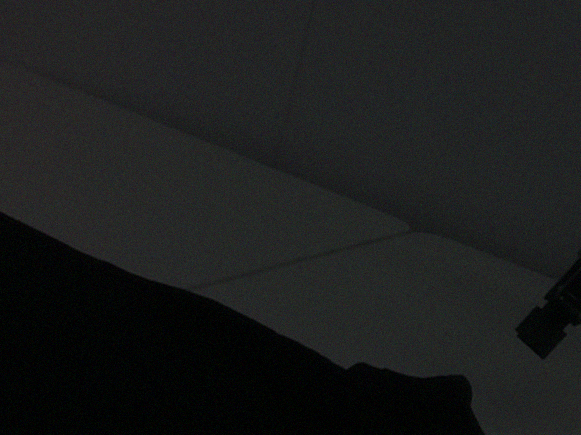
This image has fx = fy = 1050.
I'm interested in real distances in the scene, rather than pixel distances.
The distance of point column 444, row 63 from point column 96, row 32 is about three hundred ninety-five millimetres.
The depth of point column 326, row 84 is one thousand fifty-five millimetres.
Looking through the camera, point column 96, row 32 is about one thousand one hundred sixty-one millimetres away.
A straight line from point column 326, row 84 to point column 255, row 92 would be eighty-one millimetres long.
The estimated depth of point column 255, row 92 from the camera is one thousand ninety-one millimetres.
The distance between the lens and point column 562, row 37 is nine hundred thirty-seven millimetres.
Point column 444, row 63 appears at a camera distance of nine hundred ninety-four millimetres.
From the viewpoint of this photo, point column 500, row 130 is nine hundred seventy-five millimetres away.
